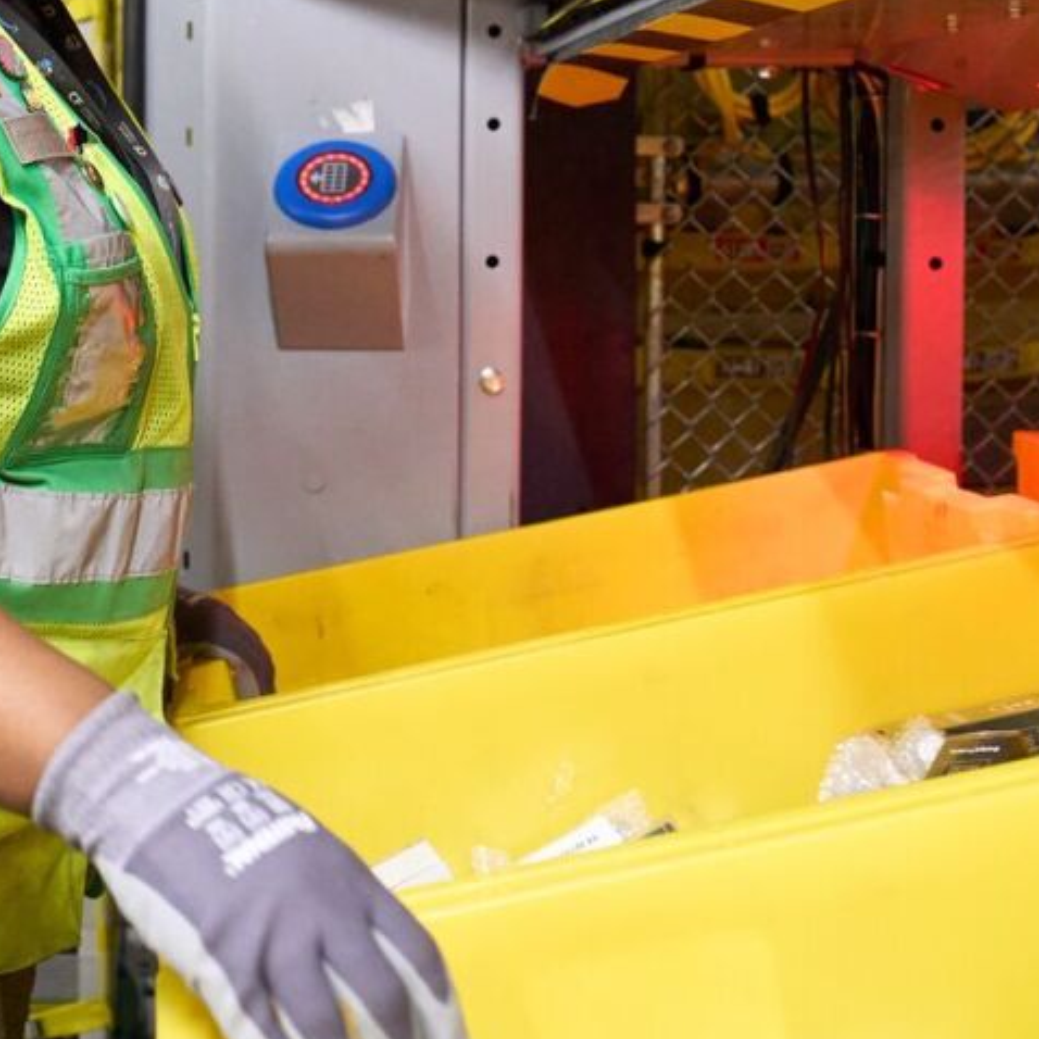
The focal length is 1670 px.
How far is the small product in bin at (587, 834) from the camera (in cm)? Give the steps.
Endpoints: (518, 861), (671, 819)
Physical span: about 12.8 cm
Apparent span = sqrt((671 - 518)^2 + (861 - 819)^2) = 159 px
Depth = focal length * physical span / apparent span = 1670 * 12.8 / 159 = 134.4 cm
